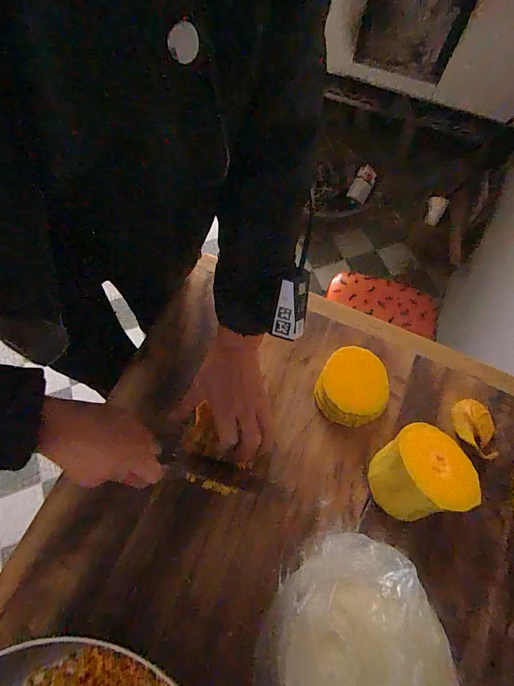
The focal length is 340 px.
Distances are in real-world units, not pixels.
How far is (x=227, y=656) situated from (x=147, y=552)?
0.130m

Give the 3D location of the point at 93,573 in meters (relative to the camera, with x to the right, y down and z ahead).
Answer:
(-0.181, 0.255, 0.377)

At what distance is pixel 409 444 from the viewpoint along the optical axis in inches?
14.84

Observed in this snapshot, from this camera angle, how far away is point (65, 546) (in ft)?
1.272

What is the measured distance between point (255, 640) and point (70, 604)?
20.0cm

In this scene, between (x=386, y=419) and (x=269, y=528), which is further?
(x=386, y=419)

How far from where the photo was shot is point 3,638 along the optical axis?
1.148ft

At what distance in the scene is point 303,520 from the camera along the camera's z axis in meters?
0.395

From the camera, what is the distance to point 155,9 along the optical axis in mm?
314

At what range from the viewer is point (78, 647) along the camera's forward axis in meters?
0.355

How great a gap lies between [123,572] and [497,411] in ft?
1.613

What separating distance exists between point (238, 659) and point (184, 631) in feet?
0.200

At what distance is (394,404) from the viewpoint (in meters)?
0.437

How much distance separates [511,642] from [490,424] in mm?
223

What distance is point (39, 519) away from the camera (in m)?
0.400

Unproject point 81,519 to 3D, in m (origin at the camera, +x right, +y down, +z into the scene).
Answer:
(-0.206, 0.206, 0.399)

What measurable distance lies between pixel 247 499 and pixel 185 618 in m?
0.132

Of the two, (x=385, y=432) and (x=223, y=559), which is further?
(x=385, y=432)

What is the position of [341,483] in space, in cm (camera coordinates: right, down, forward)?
(10.1, 16.8, 40.9)

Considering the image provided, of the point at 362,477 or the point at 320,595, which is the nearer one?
the point at 320,595

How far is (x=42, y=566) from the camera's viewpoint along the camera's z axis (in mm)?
381
